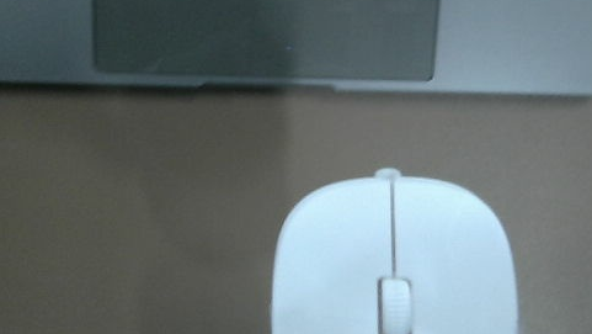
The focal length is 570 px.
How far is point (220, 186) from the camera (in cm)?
24.5
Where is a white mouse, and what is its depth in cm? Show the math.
Location: (395, 296)
Edge pixels: (273, 282), (515, 282)
Size in the image = 515 − 273 = 242 px
True size ≈ 5.7 cm
Depth = focal length × true size / size in the image = 570 × 5.7 / 242 = 13.4 cm
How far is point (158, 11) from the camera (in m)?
0.225
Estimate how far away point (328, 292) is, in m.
0.136
